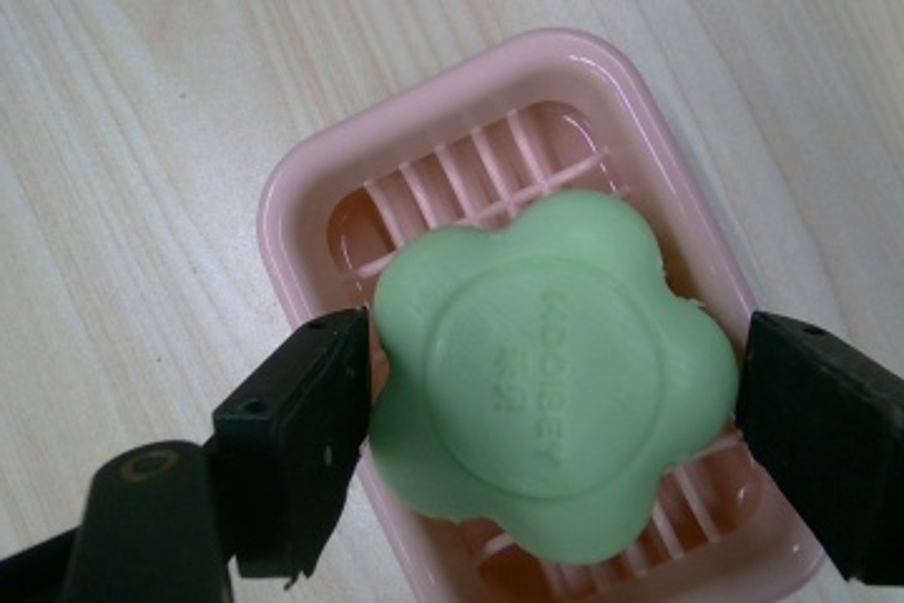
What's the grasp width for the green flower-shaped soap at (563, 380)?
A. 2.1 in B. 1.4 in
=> A.
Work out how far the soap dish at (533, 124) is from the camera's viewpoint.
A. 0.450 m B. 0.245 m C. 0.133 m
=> C.
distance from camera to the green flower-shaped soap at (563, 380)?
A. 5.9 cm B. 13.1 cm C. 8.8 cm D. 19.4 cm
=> C.
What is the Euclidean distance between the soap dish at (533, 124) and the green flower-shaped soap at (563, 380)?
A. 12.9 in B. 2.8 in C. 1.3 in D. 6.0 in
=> B.
